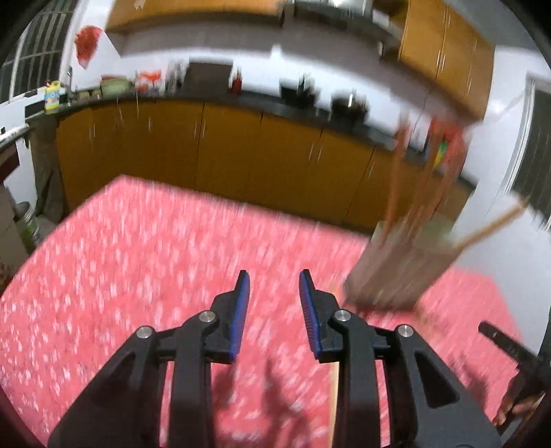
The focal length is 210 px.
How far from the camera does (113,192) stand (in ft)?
1.142

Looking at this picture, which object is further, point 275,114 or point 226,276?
point 275,114

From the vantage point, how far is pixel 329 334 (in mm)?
71

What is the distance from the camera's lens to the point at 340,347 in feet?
0.214

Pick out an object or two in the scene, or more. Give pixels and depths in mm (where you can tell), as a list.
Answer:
- dark counter (296, 110): 1280 mm
- pink patterned tablecloth (138, 258): 253 mm
- wooden stick (333, 396)
- brownish utensil holder (403, 272): 225 mm

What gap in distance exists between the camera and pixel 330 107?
1445mm

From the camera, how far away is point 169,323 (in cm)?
19.8

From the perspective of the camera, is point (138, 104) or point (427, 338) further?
point (138, 104)

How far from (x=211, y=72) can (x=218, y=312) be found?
1.944 meters

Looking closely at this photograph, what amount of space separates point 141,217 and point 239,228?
0.180 meters

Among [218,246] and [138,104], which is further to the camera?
[138,104]

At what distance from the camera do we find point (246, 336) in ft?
0.703

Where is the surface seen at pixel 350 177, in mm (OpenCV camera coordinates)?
(518, -323, 1363)

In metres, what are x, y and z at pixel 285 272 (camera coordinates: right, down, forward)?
(0.016, 0.071, 0.310)

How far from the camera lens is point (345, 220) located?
1.559 m

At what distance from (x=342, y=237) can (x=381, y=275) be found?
194mm

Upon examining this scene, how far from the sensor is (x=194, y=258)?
28.6 cm

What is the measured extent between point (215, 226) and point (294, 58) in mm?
1744
